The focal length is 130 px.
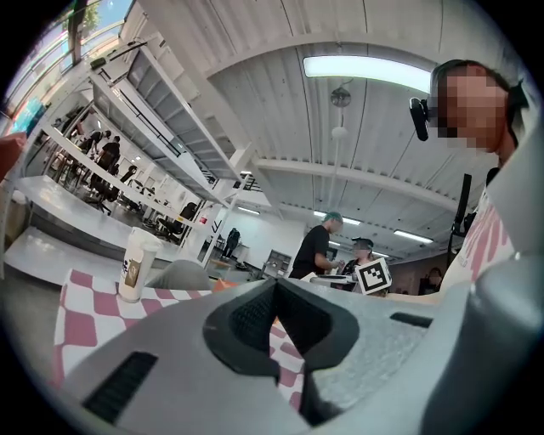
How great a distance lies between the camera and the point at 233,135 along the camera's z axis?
2.129 meters

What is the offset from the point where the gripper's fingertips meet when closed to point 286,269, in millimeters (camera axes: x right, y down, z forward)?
(510, 2004, 4507)

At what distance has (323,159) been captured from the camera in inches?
86.14

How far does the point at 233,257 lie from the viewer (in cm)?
524.1

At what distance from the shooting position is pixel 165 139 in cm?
512.3

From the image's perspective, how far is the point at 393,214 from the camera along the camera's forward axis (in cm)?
256.3

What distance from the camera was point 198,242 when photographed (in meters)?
1.840

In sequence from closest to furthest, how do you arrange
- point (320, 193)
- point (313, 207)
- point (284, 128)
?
point (284, 128) → point (320, 193) → point (313, 207)

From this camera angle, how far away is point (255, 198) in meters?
5.086

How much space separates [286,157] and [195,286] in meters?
2.644

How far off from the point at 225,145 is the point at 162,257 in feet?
15.622

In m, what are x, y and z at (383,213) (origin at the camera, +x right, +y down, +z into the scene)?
(2.881, -0.045, 2.743)

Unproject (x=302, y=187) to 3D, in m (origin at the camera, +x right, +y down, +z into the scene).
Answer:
(0.772, -0.749, 3.329)

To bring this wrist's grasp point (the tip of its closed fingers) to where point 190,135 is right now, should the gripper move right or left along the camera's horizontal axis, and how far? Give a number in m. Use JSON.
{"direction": "left", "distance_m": 0.971}

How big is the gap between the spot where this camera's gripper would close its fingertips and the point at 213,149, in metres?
1.675

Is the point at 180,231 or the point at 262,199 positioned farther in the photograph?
the point at 262,199

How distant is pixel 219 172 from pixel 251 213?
12.732ft

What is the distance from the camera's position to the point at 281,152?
248.1 cm

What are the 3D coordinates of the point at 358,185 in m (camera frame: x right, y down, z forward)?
(1.790, -0.628, 2.382)

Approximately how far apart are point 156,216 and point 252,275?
4.036 m

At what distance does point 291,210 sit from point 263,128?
2.953 metres

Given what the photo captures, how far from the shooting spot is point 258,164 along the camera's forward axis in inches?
109.94

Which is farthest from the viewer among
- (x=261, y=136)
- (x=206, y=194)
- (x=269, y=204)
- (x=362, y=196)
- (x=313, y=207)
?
(x=269, y=204)

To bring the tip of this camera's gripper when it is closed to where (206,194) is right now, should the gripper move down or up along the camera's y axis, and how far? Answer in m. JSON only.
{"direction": "up", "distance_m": 0.336}

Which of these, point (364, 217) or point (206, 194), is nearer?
point (206, 194)

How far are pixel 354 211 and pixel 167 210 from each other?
13.233ft
